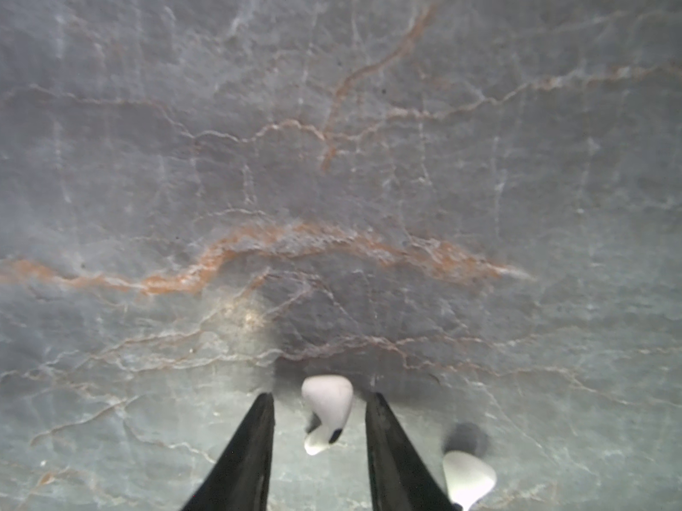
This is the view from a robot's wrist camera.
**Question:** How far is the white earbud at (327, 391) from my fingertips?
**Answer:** 7 millimeters

